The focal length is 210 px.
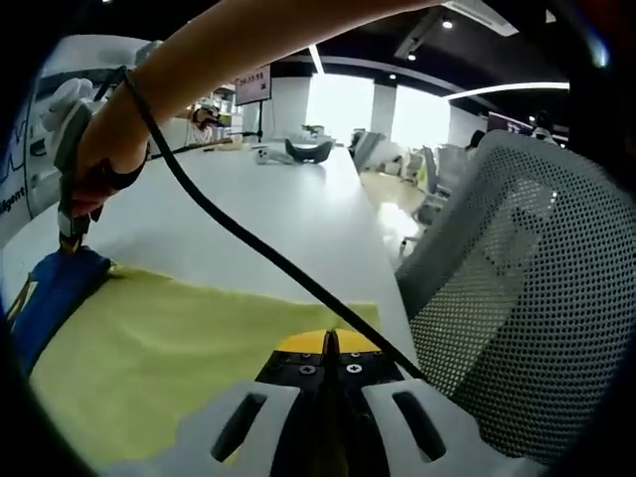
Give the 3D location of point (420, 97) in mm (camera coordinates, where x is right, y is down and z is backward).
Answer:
(2647, -3792, -4333)

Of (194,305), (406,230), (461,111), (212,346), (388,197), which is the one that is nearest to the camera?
(212,346)

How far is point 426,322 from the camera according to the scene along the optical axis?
0.157m

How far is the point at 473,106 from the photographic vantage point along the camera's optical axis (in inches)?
160.00

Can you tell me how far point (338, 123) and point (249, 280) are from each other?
562.8cm

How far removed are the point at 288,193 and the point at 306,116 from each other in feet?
18.105

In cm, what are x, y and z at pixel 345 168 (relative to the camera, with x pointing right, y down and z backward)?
(7.5, -23.4, -68.1)

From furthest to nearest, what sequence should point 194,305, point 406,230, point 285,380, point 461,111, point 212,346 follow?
point 461,111 → point 406,230 → point 194,305 → point 212,346 → point 285,380

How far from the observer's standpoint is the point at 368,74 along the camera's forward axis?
4.231 m

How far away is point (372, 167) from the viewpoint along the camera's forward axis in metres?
4.803

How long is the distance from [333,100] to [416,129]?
7.661 ft

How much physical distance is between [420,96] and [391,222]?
456.6cm

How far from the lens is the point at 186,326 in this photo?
10.9 centimetres

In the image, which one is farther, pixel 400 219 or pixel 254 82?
pixel 400 219

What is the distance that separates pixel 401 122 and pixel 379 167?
1513 mm

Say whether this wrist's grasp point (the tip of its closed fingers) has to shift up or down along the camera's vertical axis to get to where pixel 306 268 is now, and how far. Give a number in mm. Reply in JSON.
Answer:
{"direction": "up", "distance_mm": 24}

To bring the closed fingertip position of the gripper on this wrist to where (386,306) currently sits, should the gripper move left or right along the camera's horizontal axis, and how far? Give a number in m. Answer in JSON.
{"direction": "right", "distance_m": 0.050}

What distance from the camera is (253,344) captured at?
0.111 m

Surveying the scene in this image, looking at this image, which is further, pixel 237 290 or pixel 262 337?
pixel 237 290

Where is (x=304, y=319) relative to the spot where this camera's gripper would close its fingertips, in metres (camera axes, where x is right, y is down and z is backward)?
(-0.010, 0.003, -0.007)

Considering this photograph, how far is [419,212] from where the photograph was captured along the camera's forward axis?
1352 millimetres

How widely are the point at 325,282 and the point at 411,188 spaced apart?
14.269ft

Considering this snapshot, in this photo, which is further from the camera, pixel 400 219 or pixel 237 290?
pixel 400 219

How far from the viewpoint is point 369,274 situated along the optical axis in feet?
0.596

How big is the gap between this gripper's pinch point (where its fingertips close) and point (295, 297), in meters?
0.030

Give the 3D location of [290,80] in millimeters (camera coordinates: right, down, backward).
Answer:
(-882, -4273, -4537)

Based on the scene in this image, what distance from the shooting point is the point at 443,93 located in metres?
4.088
